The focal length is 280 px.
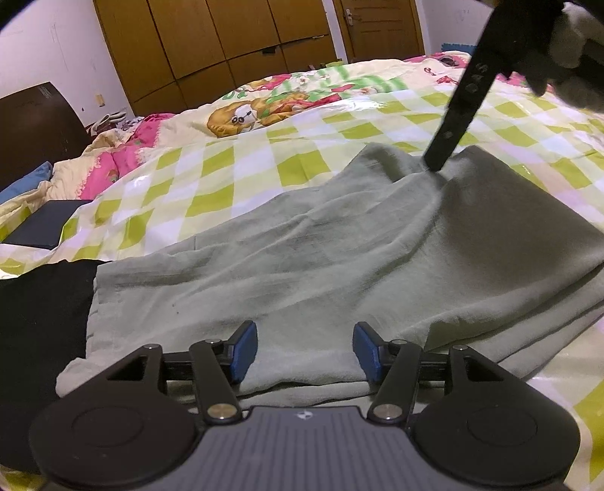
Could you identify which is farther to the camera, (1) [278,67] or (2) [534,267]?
(1) [278,67]

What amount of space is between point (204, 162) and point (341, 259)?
33.2 centimetres

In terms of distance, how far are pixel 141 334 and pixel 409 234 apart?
0.184m

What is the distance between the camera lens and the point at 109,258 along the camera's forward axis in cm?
29.2

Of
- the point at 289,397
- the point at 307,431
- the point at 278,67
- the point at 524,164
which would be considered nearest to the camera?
the point at 307,431

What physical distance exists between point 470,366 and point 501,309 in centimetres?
6.2

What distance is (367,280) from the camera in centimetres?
16.0

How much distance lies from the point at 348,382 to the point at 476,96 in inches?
6.86

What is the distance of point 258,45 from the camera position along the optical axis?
1646mm

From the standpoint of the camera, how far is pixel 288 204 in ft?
0.745

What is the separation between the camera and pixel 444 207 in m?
0.183

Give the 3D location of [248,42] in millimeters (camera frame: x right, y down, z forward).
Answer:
(-409, -1605, 1616)

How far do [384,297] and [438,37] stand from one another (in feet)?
10.671

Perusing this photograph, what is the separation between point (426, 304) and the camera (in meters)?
0.145

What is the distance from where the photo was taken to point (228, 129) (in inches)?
24.30

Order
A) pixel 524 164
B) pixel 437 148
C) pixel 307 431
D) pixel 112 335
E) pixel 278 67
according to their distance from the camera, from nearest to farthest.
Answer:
pixel 307 431 → pixel 112 335 → pixel 437 148 → pixel 524 164 → pixel 278 67

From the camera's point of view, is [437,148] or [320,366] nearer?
[320,366]

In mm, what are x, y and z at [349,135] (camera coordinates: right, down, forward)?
(69, -185, 389)

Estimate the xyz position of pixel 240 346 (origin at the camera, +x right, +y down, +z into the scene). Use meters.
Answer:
(-0.026, 0.035, 0.110)

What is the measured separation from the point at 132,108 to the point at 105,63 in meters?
0.491

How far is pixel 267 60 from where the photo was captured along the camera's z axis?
1741 mm

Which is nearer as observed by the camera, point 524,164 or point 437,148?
point 437,148

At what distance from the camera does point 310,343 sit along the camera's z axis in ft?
0.441
